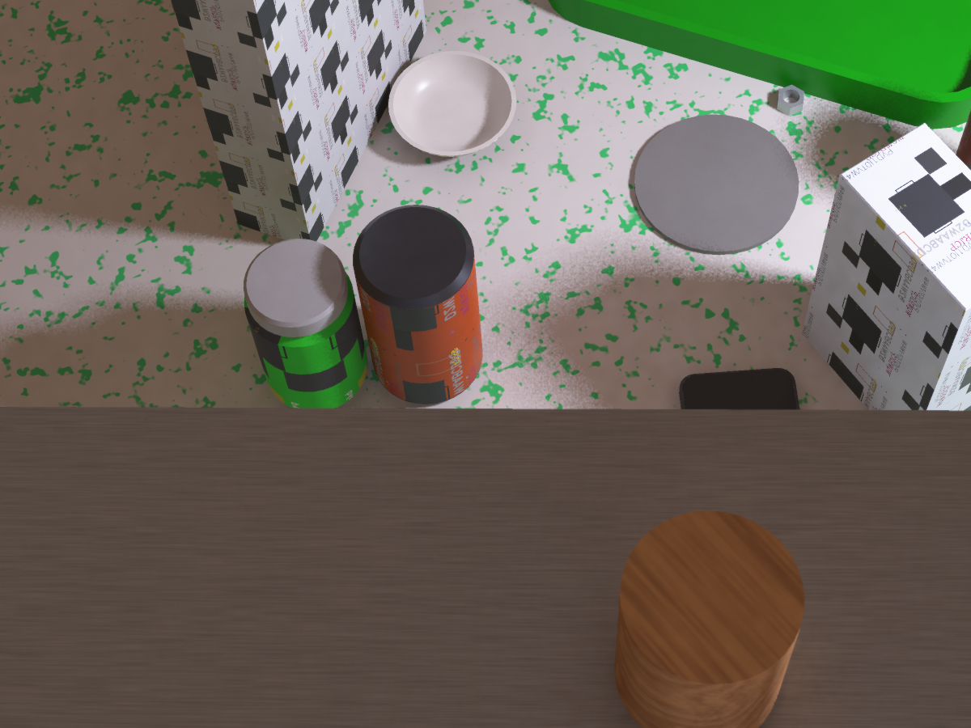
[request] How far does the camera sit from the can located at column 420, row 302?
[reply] Looks like 96.8 cm.
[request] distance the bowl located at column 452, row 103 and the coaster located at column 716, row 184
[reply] 17.8 cm or so.
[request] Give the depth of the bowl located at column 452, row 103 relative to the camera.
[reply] Approximately 117.0 cm.
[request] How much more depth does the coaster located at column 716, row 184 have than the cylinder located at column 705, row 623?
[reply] Roughly 69.7 cm.
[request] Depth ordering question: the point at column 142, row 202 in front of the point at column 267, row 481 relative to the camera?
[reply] No
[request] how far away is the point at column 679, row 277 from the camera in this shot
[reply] Around 110.8 cm.
